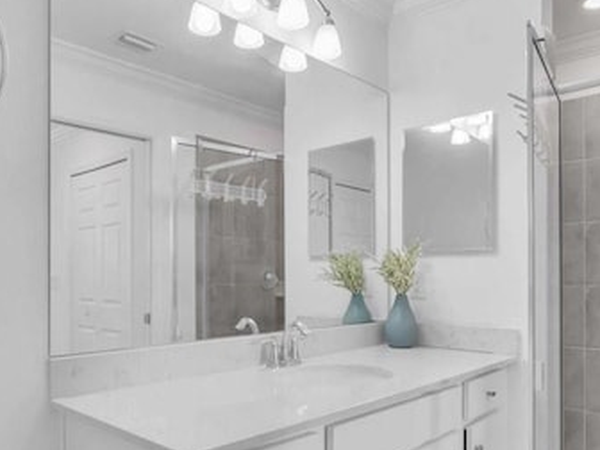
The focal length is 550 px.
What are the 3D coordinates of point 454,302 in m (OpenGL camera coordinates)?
(0.65, -0.34, -2.37)

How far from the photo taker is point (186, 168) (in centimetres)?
174

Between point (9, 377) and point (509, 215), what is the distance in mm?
1873

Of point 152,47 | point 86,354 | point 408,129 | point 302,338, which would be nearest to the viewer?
point 86,354

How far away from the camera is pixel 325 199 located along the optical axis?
2349mm

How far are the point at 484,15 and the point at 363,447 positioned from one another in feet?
6.00

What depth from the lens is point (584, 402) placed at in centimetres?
285

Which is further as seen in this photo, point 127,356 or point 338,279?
point 338,279

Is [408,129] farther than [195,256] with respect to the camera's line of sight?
Yes

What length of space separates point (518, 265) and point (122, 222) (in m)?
1.53

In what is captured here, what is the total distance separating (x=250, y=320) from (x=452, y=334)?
92 centimetres

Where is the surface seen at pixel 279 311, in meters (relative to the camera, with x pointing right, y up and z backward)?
(-0.08, -0.33, -2.07)

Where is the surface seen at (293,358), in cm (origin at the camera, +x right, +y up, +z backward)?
(-3, -48, -193)

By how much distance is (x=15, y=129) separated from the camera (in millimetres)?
1338

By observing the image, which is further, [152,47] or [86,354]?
[152,47]

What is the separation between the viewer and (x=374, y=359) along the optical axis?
2104 millimetres

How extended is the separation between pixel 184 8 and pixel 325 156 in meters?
0.85

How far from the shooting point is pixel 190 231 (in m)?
1.73

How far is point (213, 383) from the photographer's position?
5.29 ft

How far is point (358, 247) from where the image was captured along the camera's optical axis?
2.47 metres

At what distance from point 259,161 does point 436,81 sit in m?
0.96

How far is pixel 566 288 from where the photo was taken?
9.64 ft

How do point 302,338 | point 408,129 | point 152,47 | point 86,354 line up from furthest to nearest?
point 408,129
point 302,338
point 152,47
point 86,354
